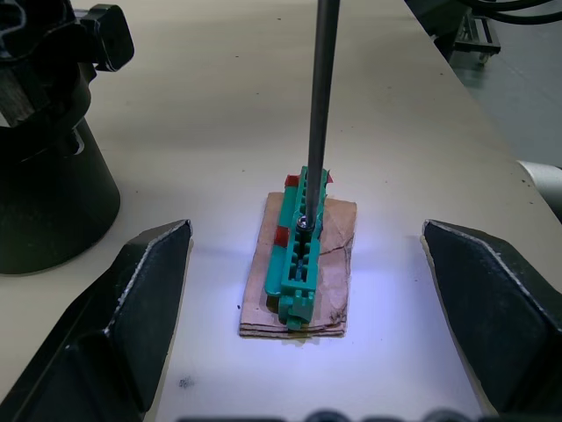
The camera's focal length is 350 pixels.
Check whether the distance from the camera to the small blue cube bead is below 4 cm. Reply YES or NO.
I can't find the small blue cube bead in this picture.
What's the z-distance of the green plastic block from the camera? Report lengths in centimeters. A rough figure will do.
9 cm.
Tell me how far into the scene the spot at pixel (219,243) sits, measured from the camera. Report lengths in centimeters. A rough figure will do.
11 cm.
